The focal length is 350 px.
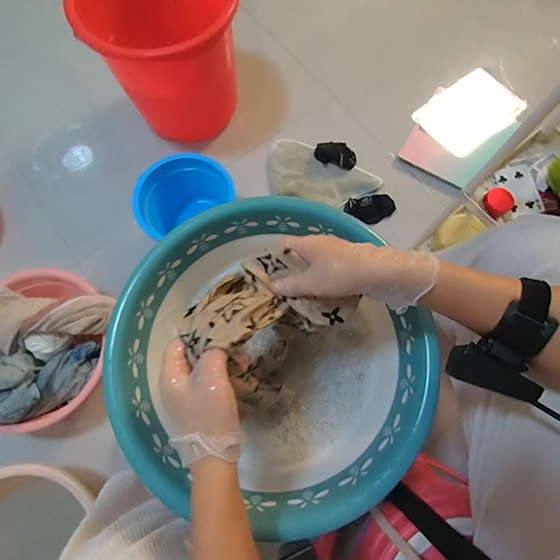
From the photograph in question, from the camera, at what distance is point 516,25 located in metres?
1.18

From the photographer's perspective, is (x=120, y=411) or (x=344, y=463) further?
(x=344, y=463)

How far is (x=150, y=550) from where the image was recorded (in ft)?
0.99

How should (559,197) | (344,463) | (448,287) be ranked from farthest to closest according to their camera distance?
(559,197)
(344,463)
(448,287)

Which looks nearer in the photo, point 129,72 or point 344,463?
point 344,463

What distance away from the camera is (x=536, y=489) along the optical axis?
0.34m

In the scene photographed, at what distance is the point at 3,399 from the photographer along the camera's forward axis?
629 mm

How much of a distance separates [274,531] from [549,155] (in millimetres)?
689

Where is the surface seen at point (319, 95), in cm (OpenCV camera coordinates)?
(10.6, -49.7, 94.3)

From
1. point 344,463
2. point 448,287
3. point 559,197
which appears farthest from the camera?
point 559,197

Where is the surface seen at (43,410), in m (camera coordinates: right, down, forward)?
(-0.440, 0.242, 0.651)

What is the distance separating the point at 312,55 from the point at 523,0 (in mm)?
693

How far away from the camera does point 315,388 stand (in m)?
0.48

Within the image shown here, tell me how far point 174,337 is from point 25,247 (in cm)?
76.9

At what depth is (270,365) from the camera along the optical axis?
1.515 ft

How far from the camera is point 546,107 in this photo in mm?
386

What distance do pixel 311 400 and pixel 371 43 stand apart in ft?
4.06

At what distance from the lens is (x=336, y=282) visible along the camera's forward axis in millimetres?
329

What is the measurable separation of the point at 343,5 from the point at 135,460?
1.45 meters

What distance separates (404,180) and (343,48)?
725 millimetres

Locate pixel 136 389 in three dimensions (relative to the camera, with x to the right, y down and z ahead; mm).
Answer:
(-167, 128, 409)

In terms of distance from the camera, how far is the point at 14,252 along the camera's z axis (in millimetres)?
864

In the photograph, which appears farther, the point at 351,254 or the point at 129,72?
the point at 129,72
